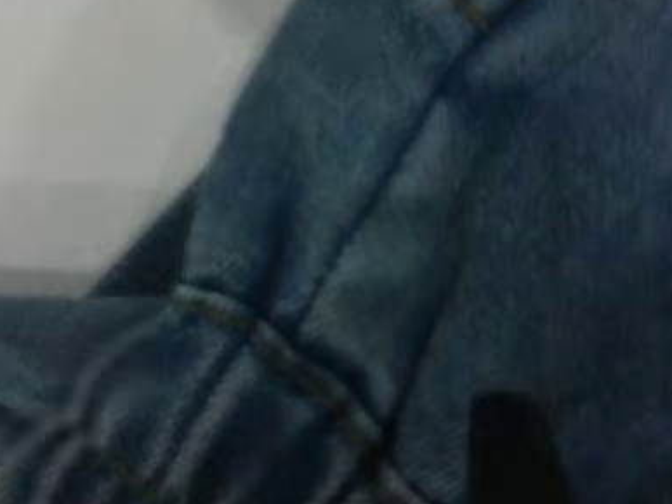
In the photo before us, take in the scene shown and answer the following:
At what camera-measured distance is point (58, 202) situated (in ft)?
0.574

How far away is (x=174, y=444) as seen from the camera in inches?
6.53

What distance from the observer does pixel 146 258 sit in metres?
0.175

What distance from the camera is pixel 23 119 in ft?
0.573

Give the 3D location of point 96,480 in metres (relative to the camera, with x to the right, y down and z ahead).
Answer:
(-0.037, 0.035, 0.166)

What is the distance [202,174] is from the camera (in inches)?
6.81

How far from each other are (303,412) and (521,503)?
0.072m

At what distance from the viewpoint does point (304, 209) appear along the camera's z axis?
0.553 ft

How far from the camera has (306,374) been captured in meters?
0.169

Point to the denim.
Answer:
[584, 197]

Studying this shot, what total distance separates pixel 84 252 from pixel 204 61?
37 millimetres

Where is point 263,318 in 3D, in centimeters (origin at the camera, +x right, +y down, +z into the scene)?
(-1.2, 1.1, 16.9)

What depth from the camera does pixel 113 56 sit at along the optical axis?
0.569ft

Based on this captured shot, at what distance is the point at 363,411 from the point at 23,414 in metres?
0.053
